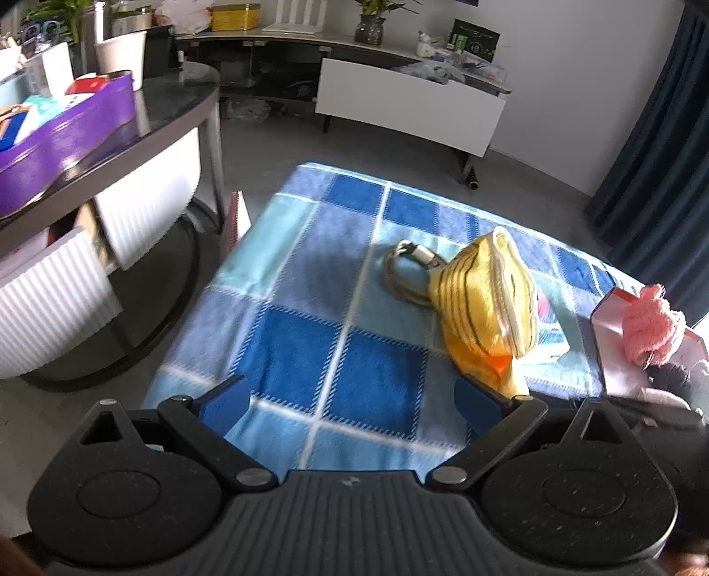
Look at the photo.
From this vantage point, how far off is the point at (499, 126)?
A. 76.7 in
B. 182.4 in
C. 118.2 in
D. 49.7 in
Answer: D
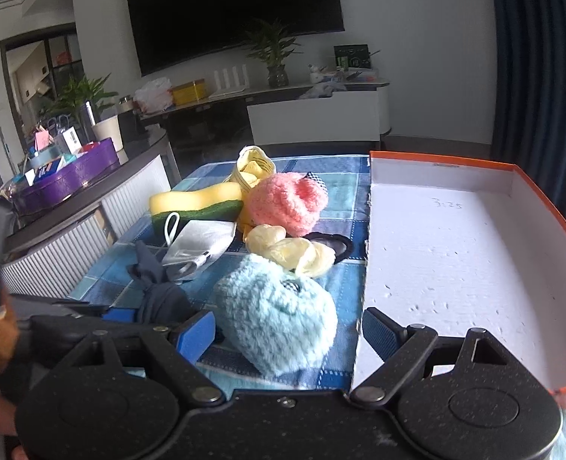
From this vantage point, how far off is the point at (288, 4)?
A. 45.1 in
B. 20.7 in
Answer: A
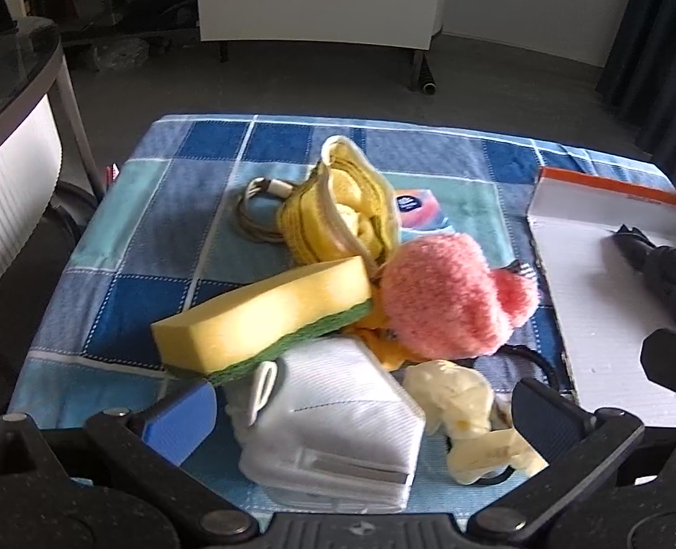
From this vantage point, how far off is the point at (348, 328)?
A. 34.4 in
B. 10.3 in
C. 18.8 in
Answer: B
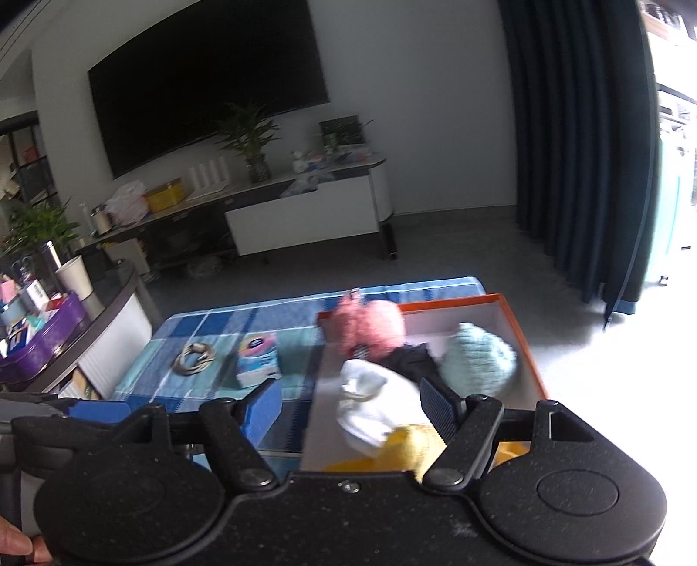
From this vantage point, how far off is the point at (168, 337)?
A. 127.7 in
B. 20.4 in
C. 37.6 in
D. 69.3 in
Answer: B
